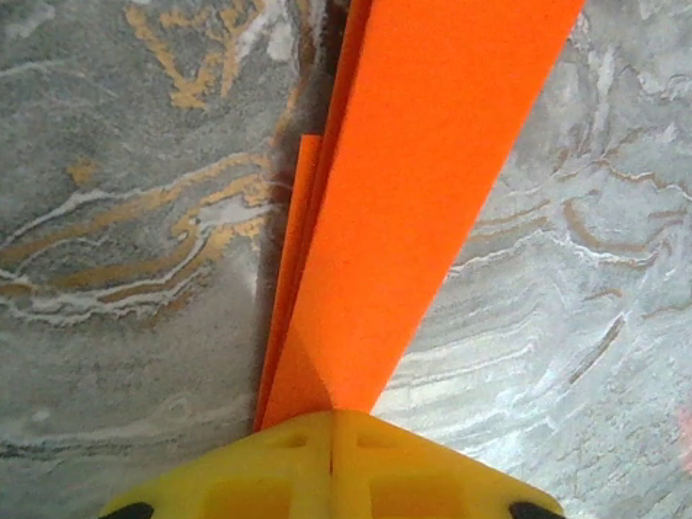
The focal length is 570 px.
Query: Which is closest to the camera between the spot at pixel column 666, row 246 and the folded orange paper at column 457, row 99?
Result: the folded orange paper at column 457, row 99
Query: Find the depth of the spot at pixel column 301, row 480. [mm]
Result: approximately 69 mm
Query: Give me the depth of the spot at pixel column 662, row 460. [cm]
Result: approximately 21.2 cm
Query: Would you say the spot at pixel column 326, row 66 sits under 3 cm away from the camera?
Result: no
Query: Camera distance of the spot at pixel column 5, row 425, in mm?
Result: approximately 62 mm
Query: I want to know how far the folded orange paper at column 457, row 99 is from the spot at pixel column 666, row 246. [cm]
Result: approximately 11.1 cm
